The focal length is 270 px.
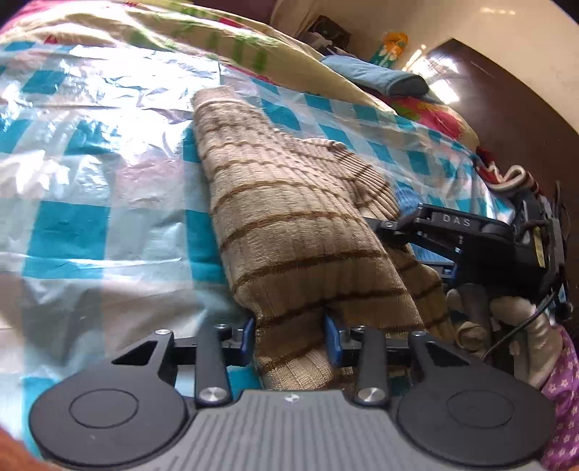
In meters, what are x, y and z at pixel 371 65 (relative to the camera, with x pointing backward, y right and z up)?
(-0.738, 0.275, 0.644)

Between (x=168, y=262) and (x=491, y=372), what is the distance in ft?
0.537

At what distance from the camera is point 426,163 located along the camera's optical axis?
500 millimetres

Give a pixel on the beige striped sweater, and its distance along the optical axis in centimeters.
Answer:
(290, 225), 13.8 centimeters

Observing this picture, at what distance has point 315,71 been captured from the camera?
44.9 cm

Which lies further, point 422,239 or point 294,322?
point 422,239

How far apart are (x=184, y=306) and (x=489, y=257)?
0.205 m

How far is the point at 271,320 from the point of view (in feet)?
0.436

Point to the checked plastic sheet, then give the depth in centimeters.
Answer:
[72, 225], 12.5 centimeters

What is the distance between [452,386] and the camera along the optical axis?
0.186 feet

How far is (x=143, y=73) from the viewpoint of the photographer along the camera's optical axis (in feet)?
0.805

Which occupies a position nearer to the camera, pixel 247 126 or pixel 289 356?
pixel 289 356

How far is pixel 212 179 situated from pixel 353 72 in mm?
802

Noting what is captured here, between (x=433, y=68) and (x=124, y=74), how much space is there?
149.8 centimetres

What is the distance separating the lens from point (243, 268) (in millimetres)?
135

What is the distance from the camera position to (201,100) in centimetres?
22.5

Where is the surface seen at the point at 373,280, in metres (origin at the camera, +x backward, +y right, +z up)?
(-0.154, 0.048, -0.016)

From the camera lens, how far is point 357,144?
0.415m

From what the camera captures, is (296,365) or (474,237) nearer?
(296,365)
